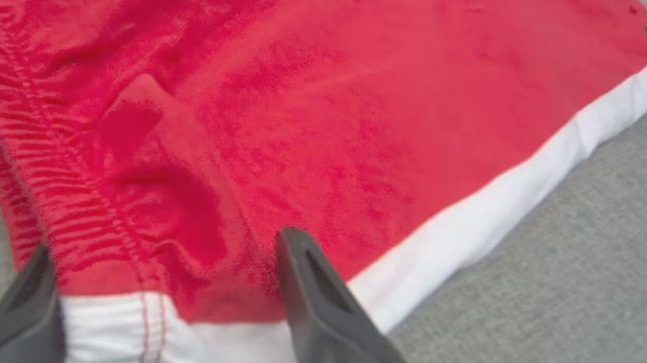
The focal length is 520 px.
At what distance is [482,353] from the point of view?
0.133 meters

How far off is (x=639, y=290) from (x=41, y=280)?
16.4 cm

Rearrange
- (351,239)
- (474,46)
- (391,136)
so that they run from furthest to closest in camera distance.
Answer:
(474,46)
(391,136)
(351,239)

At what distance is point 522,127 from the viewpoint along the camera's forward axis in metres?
0.178

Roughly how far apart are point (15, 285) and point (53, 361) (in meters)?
0.014

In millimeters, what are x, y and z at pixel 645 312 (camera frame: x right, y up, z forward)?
(88, -37, 163)

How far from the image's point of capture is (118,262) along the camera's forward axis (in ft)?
0.291

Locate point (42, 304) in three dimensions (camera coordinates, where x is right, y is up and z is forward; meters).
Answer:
(-0.044, -0.020, 0.072)

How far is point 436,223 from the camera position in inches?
5.46

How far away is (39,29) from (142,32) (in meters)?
0.026

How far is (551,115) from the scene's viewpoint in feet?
0.616

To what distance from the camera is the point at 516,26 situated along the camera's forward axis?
21.2 cm

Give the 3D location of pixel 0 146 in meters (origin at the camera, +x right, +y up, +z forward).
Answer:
(-0.071, 0.008, 0.102)

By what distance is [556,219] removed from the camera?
0.569 ft

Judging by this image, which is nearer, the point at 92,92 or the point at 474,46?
the point at 92,92

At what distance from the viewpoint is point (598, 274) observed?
0.542ft

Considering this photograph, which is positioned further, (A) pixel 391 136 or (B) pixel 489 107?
(B) pixel 489 107

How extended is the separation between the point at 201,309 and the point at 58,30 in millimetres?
74

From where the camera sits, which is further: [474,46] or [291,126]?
[474,46]

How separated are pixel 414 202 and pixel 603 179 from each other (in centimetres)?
9.1

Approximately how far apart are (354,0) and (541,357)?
12.3 centimetres

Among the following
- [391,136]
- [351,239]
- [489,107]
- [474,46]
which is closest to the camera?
[351,239]

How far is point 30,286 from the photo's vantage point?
0.252 ft
